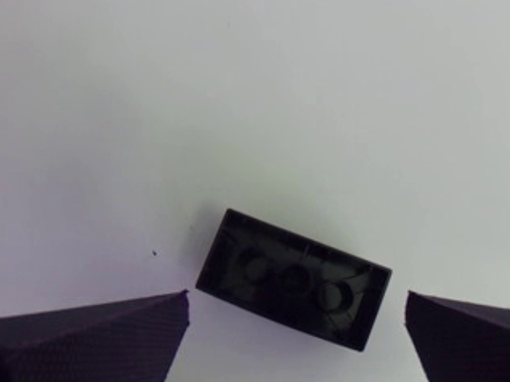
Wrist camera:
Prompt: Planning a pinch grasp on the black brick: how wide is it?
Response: About 1.3 inches.

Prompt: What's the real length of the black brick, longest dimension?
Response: About 2.5 inches.

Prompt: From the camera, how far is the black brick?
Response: About 5.0 inches.

